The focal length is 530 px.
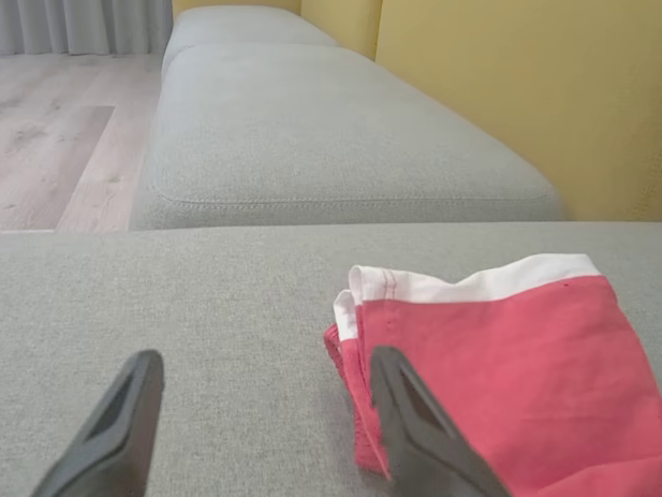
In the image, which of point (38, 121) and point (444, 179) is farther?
point (38, 121)

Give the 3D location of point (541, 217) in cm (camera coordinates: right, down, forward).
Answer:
(26.5, -3.7, 71.7)

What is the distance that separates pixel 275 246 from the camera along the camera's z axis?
0.434 metres

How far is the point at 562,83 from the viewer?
0.821 metres

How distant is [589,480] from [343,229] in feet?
1.044

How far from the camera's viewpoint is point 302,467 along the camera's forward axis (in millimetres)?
229

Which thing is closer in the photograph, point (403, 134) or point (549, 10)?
point (403, 134)

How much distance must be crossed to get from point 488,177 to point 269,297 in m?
0.452

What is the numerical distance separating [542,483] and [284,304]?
18.9cm

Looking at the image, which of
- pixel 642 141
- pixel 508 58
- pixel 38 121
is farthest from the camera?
pixel 38 121

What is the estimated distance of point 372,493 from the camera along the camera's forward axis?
222mm

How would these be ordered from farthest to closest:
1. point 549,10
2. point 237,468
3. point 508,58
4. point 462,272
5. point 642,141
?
point 508,58, point 549,10, point 642,141, point 462,272, point 237,468

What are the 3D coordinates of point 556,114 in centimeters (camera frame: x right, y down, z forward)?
(32.0, -19.0, 82.8)

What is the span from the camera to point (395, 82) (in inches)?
45.12

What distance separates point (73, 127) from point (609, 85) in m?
1.830

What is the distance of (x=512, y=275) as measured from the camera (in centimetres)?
27.1

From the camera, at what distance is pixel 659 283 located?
1.354 ft

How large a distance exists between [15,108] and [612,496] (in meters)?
2.532

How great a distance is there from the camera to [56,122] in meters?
1.998

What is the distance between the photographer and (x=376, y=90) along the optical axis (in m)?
1.009

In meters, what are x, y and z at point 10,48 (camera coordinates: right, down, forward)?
(-2.048, -1.289, 3.271)

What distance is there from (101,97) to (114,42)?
124.0 cm

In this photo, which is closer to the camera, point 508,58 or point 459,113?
point 508,58
